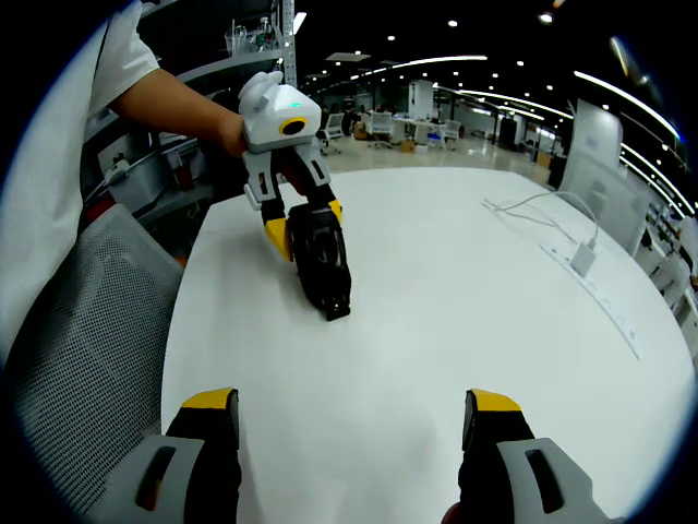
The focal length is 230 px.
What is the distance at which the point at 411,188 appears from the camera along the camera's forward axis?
0.47m

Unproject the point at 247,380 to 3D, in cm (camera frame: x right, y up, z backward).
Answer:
(-8.7, -8.5, -16.5)

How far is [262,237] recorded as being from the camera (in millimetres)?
345

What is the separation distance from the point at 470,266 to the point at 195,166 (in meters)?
1.30

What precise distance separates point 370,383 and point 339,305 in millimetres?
82

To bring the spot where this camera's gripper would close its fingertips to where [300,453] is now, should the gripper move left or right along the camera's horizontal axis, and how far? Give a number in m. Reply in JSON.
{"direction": "left", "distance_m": 0.039}

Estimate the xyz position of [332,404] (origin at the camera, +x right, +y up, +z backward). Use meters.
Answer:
(-0.015, -0.092, -0.150)

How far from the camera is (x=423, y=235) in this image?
31.8 centimetres

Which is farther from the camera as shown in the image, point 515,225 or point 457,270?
point 515,225

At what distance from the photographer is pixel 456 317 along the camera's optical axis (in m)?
0.20

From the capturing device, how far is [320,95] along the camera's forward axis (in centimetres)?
424.5

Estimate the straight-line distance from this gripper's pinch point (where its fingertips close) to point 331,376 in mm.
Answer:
50

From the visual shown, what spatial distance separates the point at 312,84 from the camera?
4.03 meters

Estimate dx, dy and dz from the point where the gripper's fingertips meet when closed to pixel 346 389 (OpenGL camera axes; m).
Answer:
(-0.008, -0.021, -0.033)

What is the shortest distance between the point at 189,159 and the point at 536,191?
1.48 m

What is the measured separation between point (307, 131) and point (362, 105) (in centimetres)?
586.8

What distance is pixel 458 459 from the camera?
111 millimetres

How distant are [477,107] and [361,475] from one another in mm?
6243

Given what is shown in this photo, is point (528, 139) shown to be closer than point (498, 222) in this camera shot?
No

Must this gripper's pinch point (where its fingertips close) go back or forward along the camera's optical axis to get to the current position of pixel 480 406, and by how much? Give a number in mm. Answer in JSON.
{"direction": "back", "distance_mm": 42}

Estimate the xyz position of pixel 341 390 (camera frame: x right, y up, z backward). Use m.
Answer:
(-0.008, -0.084, -0.158)

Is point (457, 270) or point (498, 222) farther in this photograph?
point (498, 222)

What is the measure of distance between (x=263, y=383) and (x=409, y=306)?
0.15 m

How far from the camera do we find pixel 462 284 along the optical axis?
0.768ft

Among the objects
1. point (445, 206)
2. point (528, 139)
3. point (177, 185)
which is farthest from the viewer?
point (528, 139)

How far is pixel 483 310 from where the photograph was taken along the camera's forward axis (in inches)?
8.08

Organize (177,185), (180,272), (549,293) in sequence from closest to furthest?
1. (549,293)
2. (180,272)
3. (177,185)
